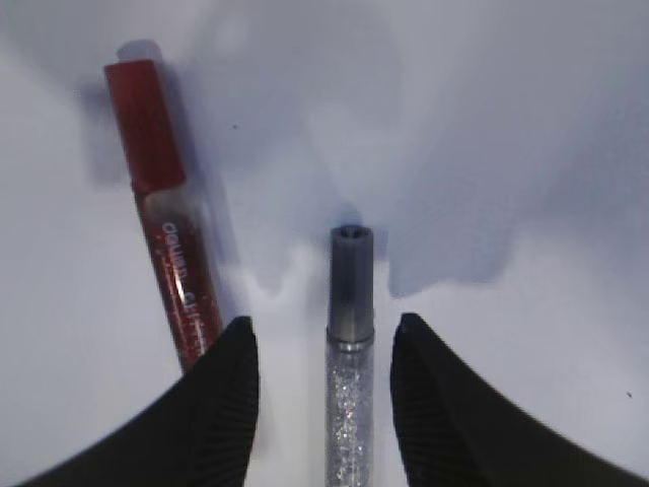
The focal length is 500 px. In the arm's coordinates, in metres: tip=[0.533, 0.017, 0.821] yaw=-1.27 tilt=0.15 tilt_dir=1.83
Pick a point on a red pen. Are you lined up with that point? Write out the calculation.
Red pen: pixel (163, 198)
Spot straight below the gripper: (329, 295)
Offset right in the picture ≈ -0.044 m
Offset up in the picture ≈ 0.025 m
Picture right, in the arm's axes = (cos(yaw), sin(yaw)) = (cos(-1.27), sin(-1.27)) = (0.296, -0.955)
Picture up, in the arm's axes = (-sin(yaw), cos(yaw)) = (0.955, 0.296)
Move = offset right * picture right + offset up * picture up = -0.044 * (0.296, -0.955) + 0.025 * (0.955, 0.296) = (0.011, 0.049) m
New position = tip + move = (0.533, 0.017) + (0.011, 0.049) = (0.544, 0.066) m
Length of the move = sqrt(0.011^2 + 0.049^2) = 0.050 m
Lined up (within 0.02 m)? 0.050 >= 0.02, so no
